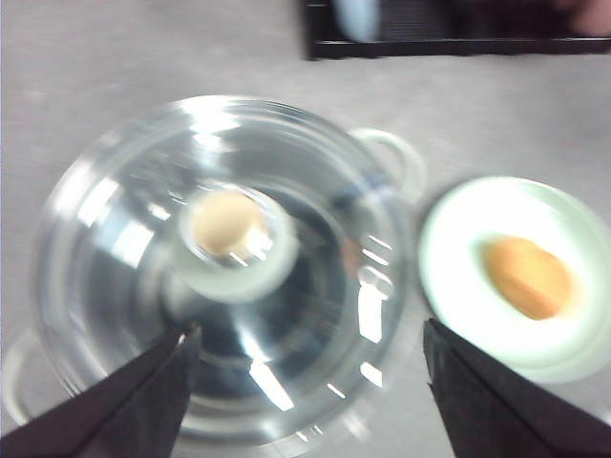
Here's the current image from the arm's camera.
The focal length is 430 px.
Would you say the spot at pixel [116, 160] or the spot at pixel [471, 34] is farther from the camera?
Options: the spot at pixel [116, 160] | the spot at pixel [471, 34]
the spot at pixel [471, 34]
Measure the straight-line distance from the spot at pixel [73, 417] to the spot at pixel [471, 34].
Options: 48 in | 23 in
23 in
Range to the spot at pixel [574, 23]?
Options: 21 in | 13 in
21 in
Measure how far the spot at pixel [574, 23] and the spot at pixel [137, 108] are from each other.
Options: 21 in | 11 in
21 in
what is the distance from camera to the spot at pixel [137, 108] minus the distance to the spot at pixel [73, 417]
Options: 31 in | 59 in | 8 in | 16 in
16 in
